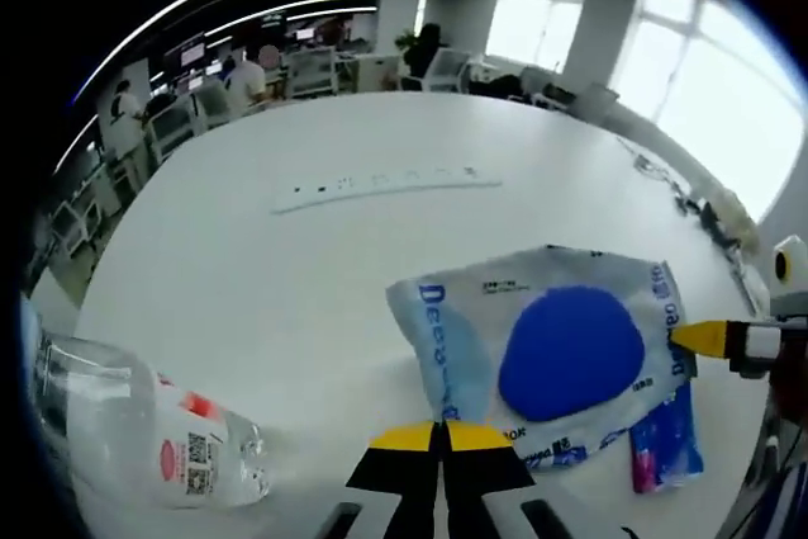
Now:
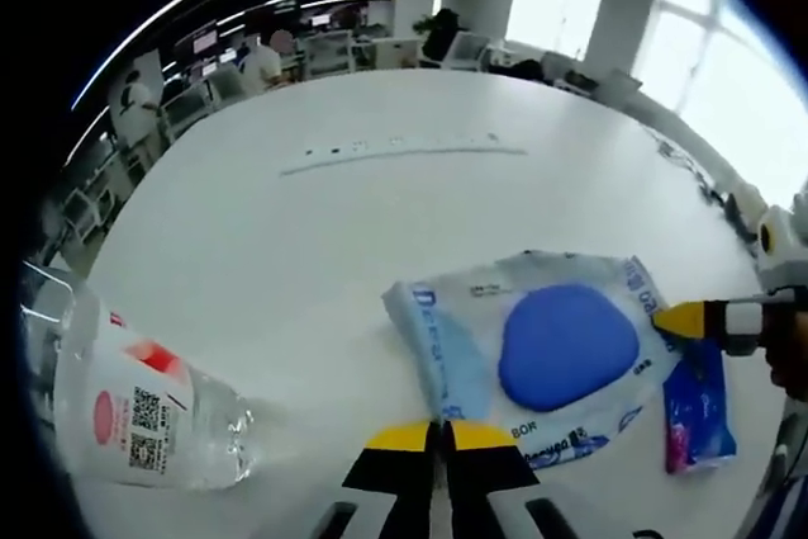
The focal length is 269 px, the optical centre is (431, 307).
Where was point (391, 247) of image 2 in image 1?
[382, 285]
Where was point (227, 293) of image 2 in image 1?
[232, 329]
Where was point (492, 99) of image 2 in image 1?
[472, 122]
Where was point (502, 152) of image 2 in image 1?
[481, 182]
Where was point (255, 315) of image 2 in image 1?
[261, 350]
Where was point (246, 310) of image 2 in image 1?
[252, 345]
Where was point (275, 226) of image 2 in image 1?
[272, 263]
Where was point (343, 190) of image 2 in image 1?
[334, 228]
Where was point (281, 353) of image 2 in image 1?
[290, 385]
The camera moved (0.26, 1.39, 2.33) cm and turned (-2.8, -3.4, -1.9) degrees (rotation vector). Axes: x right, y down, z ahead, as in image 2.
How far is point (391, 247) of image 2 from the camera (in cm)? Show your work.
Match in image 1: (382, 285)
Lens distortion: small
Corrected for the turn = (382, 285) rotated by (2.8, 3.4, 1.9) degrees = (399, 271)
Parallax in y = 271 - 247 = 24 px
Pixels from centre = 271 - 307 = -36 px
Depth = (focal length * move down - pixels from centre * move ahead) / parallax = (269 * 1.39 - (-36) * 2.33) / 24 = (373.91 - (-83.88)) / 24 = 457.79 / 24 = 19.1 cm
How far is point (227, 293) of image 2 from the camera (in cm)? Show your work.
Match in image 1: (232, 329)
Lens distortion: too large to triangulate
Depth ~ 15.8 cm
